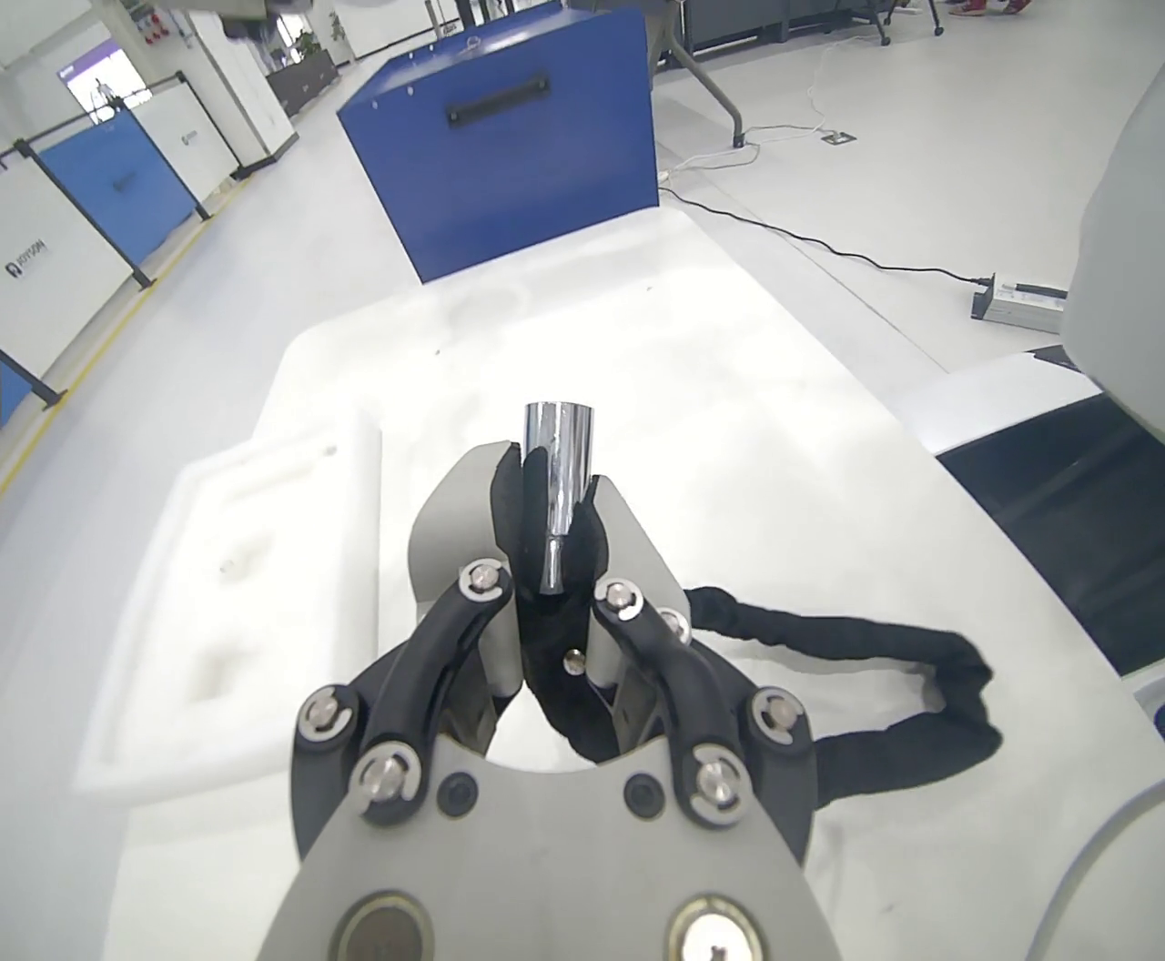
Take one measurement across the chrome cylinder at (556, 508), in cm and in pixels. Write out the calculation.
Actual size ≈ 5.0 cm
Edge pixels: (554, 593), (559, 402)
Size in the image = √((559 - 554)² + (593 - 402)²) = 191 px
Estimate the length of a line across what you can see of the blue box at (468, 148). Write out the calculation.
Actual size ≈ 40.1 cm
Edge pixels: (370, 181), (649, 88)
Size in the image = √((649 - 370)² + (181 - 88)²) = 294 px
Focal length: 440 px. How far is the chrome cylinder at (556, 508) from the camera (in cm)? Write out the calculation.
Distance = focal length · actual size / size in the image = 440 · 5.0 / 191 = 11.5 cm
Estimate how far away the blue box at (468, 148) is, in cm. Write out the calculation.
Distance = focal length · actual size / size in the image = 440 · 40.1 / 294 = 60.0 cm
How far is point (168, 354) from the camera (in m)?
2.282
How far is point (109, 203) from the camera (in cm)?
299.0
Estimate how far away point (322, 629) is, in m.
0.279
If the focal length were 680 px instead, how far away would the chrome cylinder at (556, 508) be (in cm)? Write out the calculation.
Distance = focal length · actual size / size in the image = 680 · 5.0 / 191 = 17.8 cm
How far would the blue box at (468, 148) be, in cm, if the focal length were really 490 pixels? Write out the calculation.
Distance = focal length · actual size / size in the image = 490 · 40.1 / 294 = 66.8 cm
